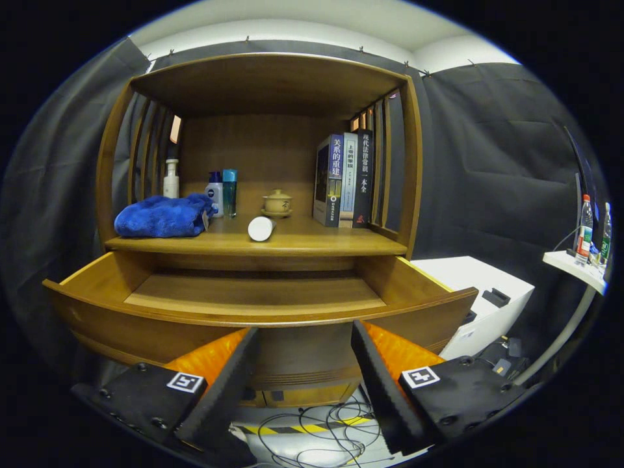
how far the white pump bottle at (171,179) from the small lidded ceramic cup at (277,202)
Use millimetres. No need to be exact. Tell me briefly.
Just about 299 millimeters.
How far is the small lidded ceramic cup at (277,202) from where the picture was taken in millimetres? No need to be exact. Tell me briefly.
Approximately 552 millimeters.
depth of the white pump bottle at (171,179)
Use millimetres. No need to be exact. Tell me briefly.
455 millimeters or so.
